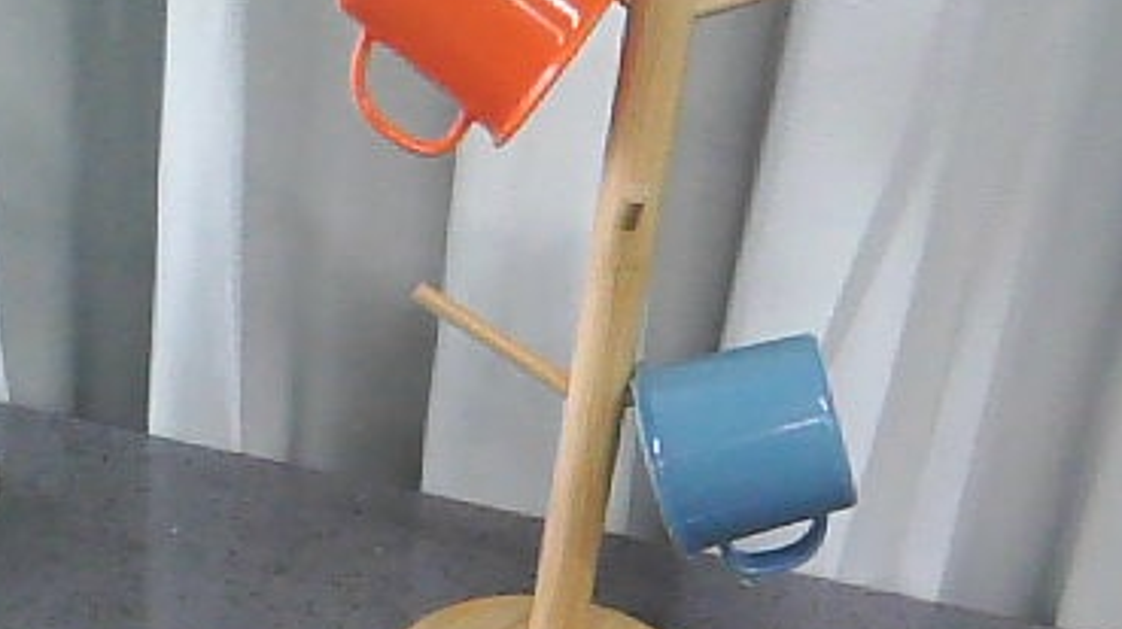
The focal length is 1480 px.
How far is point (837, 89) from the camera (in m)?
0.613
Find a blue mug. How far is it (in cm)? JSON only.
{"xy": [743, 442], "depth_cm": 50.9}
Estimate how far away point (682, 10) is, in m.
0.468
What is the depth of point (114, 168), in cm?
69.5
